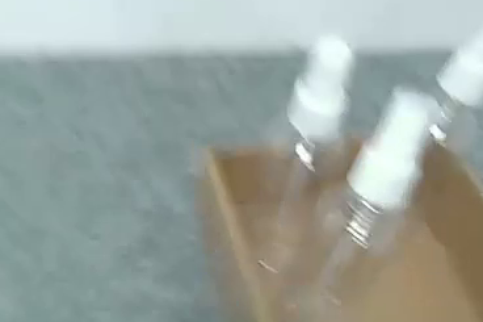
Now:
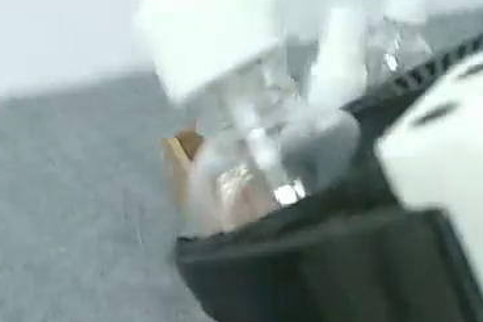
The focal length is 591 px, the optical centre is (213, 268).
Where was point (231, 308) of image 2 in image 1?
moved
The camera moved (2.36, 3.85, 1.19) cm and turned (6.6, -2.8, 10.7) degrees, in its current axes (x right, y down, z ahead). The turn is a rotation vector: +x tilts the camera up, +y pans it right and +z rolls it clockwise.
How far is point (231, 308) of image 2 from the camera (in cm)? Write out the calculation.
Match in image 1: it moved, so can't triangulate
Depth by eye ≈ 10.4 cm
